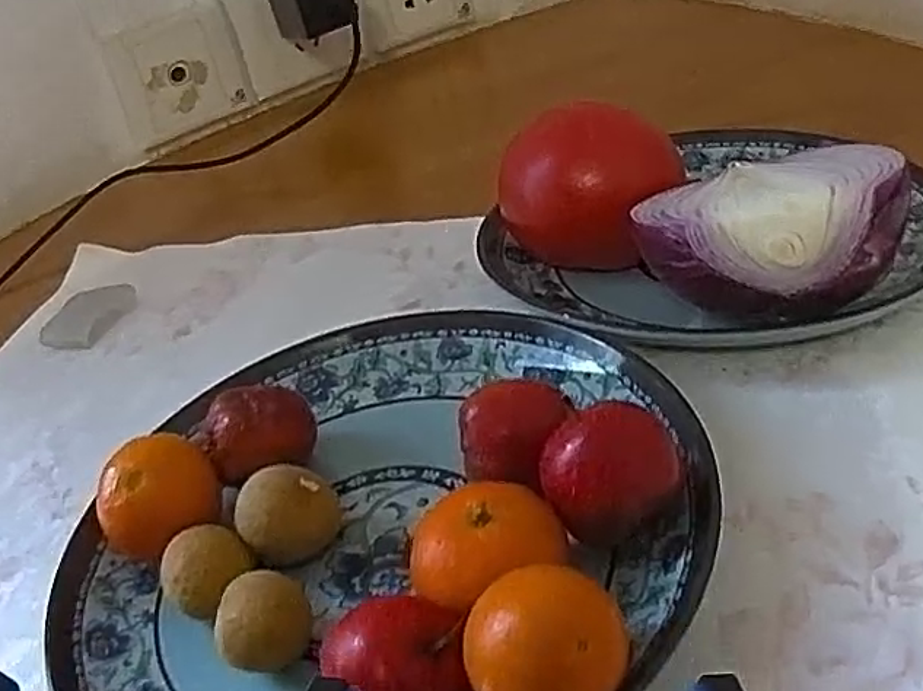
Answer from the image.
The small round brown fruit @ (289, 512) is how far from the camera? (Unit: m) 0.216 m
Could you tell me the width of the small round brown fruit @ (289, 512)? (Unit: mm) 26 mm
